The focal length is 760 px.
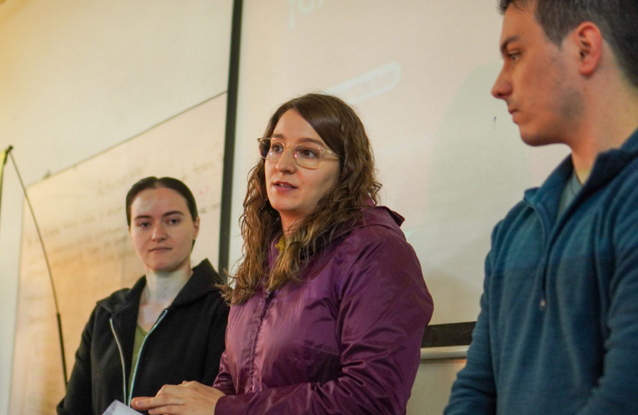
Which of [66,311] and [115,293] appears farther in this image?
[66,311]

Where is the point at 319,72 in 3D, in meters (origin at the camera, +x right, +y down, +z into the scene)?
(0.00, -0.48, 2.66)

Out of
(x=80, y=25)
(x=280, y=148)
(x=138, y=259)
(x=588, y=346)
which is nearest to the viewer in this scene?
(x=588, y=346)

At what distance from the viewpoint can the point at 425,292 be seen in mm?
1589

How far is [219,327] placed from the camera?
92.0 inches

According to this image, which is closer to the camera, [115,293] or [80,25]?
[115,293]

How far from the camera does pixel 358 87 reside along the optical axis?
2.47 metres

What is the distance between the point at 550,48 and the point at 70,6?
12.8ft

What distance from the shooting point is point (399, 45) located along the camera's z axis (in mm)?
2314

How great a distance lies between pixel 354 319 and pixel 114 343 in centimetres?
126

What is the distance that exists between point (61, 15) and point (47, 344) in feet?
6.30

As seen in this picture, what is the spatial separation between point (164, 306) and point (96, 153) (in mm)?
1693

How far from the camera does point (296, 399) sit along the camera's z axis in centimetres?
149

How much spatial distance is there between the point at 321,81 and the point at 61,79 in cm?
228

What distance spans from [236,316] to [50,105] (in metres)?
3.07

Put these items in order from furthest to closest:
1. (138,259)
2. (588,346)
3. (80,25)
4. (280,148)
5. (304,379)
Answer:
(80,25), (138,259), (280,148), (304,379), (588,346)

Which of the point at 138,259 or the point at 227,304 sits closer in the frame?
the point at 227,304

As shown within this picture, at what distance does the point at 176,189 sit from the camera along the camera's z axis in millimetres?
2625

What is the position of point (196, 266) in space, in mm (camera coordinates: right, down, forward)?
(-413, 200, 2553)

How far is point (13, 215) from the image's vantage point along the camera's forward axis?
15.0ft

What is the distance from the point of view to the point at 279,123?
1.88 meters

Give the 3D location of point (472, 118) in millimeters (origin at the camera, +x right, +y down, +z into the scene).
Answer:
(410, -239, 2023)

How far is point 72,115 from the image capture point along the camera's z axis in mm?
4195
